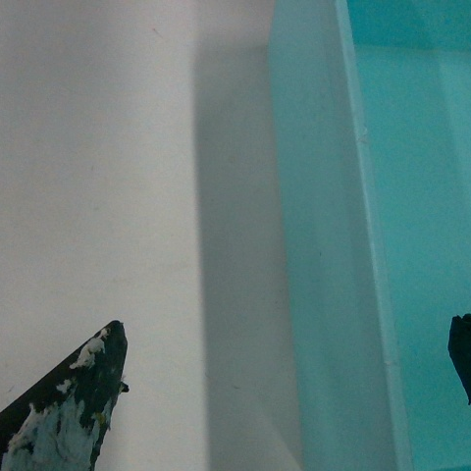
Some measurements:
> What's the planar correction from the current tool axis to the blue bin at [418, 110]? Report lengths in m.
Move 0.080 meters to the right and 0.024 meters up.
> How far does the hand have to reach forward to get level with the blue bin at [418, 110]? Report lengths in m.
0.147 meters along the approach axis.
